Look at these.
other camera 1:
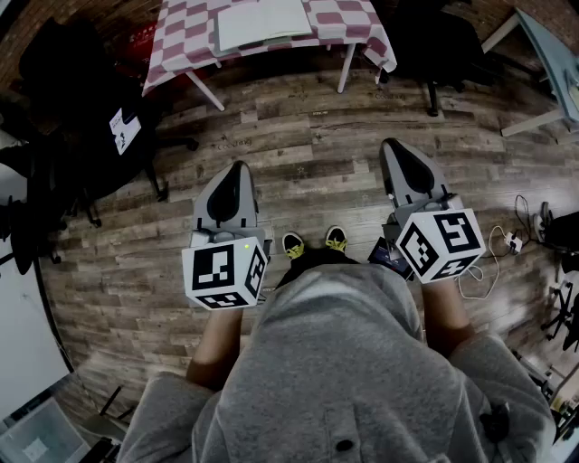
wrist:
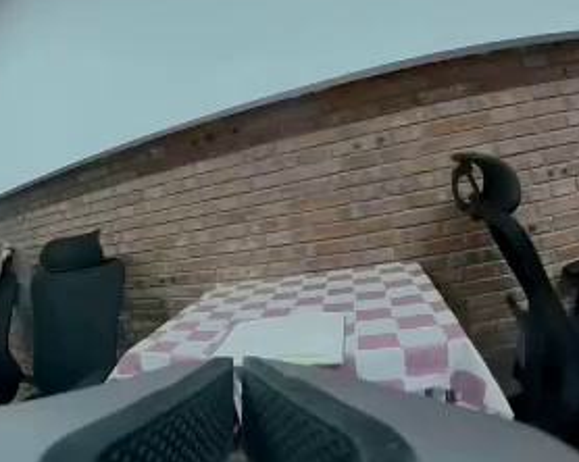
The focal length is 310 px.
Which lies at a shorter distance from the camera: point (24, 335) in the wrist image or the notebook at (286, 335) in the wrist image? notebook at (286, 335) in the wrist image
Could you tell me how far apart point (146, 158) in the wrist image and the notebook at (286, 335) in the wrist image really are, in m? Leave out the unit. 1.03
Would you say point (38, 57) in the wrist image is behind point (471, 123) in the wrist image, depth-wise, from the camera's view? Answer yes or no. Yes
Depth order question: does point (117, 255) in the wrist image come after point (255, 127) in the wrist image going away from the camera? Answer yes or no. Yes
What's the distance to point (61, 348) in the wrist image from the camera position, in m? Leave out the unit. 1.08
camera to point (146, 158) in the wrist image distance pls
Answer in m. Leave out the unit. 1.31
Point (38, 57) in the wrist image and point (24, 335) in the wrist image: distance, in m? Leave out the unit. 1.79
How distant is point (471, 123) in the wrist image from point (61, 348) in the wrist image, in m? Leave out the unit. 1.81
